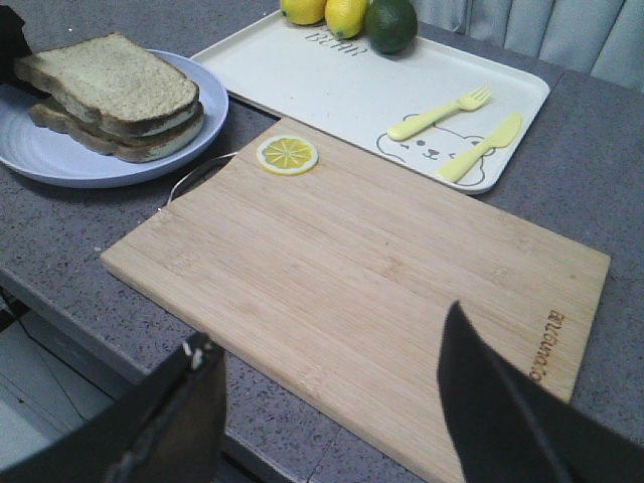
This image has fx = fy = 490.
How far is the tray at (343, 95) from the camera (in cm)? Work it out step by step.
Physical span ≈ 38.0 cm
Edge pixels: (243, 28), (521, 142)
Span in pixels = √((521 - 243)² + (142 - 28)²) = 300 px
Depth = focal length × physical span / span in pixels = 490 × 38.0 / 300 = 62.1 cm
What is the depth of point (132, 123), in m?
0.43
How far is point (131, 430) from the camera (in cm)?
7.4
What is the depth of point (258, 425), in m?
0.31
